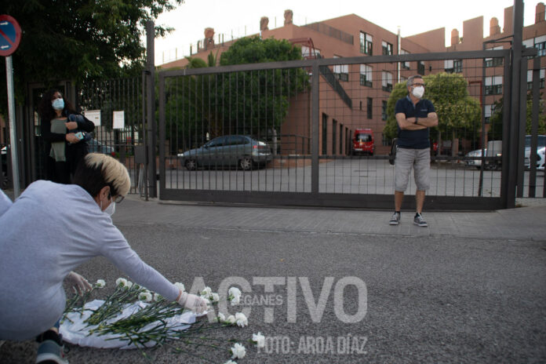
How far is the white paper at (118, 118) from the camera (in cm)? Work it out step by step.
Endpoints: (119, 110), (119, 129)
Actual size ~ 38.9 cm
Size in the image = 129 - 110 = 19 px
Focal length ~ 410 px
Depth = focal length * actual size / size in the image = 410 * 38.9 / 19 = 839.4 cm
